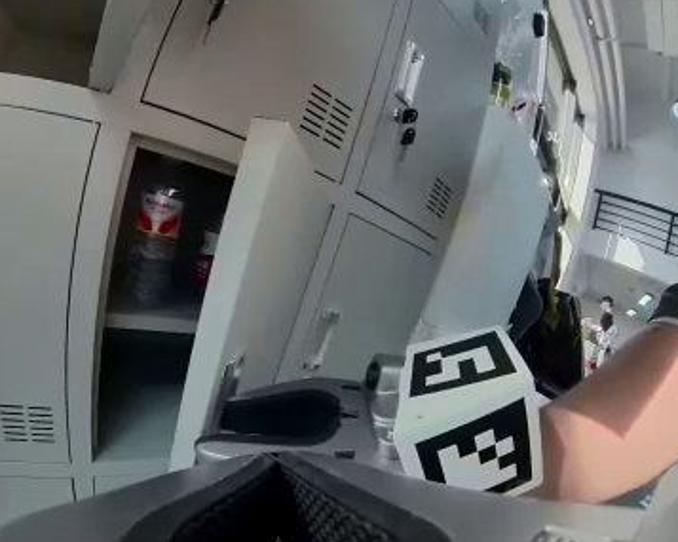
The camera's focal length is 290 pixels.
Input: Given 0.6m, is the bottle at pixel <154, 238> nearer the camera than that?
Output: yes
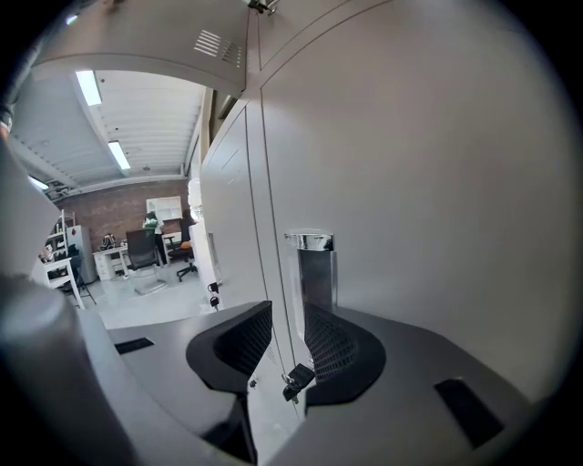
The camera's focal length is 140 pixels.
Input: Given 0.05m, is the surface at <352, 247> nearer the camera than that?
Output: no
